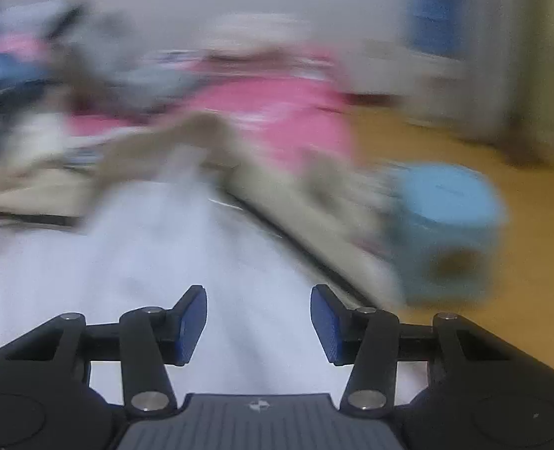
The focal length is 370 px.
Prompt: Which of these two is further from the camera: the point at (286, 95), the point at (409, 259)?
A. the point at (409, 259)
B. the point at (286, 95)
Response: A

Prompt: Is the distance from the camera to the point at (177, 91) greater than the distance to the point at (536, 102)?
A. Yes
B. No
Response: B

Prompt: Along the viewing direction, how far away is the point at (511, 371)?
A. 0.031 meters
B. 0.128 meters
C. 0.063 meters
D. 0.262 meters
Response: C

